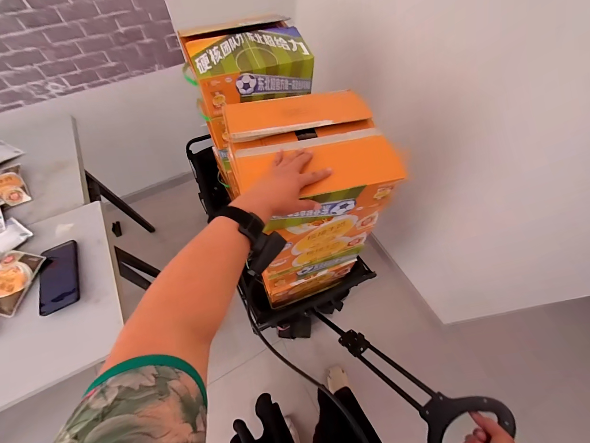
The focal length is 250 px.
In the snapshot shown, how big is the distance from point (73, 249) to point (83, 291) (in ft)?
0.38

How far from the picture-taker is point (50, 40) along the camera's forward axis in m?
0.85

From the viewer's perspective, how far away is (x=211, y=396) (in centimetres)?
100.0

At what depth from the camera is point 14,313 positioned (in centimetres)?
54.3

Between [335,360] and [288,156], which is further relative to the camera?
[335,360]

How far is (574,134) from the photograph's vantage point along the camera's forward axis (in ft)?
1.64

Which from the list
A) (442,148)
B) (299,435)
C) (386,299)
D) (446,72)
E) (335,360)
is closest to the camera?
(446,72)

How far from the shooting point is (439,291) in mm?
1239

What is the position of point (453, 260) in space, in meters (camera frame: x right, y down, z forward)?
(0.693, 0.172, 1.096)

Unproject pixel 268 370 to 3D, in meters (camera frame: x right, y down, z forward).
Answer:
(-0.121, 0.679, 1.145)

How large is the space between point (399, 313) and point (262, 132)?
1.32 metres

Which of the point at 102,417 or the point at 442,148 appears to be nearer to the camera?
the point at 102,417

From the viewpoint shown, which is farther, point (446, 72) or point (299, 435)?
point (299, 435)

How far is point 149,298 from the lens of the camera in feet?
0.81

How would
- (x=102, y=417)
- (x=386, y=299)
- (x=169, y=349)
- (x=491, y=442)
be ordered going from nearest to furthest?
(x=102, y=417) → (x=169, y=349) → (x=491, y=442) → (x=386, y=299)

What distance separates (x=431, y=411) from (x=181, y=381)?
53.5cm

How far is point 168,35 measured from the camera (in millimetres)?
994

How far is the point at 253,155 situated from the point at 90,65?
0.98 meters

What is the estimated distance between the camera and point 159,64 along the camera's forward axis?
1.06m

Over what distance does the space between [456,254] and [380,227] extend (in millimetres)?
368

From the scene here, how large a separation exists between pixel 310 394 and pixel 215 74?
4.240 feet

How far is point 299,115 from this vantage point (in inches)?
22.32

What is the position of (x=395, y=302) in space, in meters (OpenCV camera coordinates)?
(0.568, 0.457, 1.419)
